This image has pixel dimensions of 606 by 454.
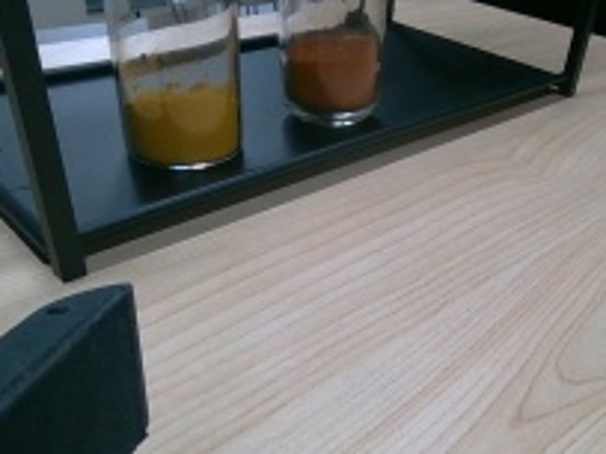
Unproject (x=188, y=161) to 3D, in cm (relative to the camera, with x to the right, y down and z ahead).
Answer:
(-6.3, -3.6, 37.7)

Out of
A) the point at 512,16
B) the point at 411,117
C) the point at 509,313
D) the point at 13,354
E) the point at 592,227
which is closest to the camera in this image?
the point at 13,354

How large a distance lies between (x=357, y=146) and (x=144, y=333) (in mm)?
194

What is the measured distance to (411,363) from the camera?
261mm

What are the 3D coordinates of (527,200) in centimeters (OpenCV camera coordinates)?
(13.9, -1.7, 38.9)

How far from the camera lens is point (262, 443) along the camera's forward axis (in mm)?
224

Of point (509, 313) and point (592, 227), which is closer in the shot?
point (509, 313)

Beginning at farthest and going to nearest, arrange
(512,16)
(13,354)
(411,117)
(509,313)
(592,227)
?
(512,16) > (411,117) > (592,227) > (509,313) > (13,354)

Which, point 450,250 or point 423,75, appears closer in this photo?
point 450,250

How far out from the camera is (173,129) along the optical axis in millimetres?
366

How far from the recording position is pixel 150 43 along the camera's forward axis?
342 millimetres

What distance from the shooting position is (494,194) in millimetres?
392

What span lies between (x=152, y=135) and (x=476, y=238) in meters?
0.19

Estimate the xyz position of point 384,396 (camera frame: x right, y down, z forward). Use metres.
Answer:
(0.032, 0.065, 0.244)

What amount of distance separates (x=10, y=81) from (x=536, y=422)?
232mm

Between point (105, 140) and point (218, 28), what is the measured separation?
0.11 meters

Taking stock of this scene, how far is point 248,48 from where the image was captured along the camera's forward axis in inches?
22.32

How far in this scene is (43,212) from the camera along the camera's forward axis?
0.926ft

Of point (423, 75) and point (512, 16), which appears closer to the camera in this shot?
point (423, 75)

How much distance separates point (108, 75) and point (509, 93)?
1.001 feet

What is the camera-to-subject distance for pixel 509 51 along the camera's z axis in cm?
65.2

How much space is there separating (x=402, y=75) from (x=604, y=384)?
34.1 centimetres

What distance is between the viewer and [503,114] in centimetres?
51.4
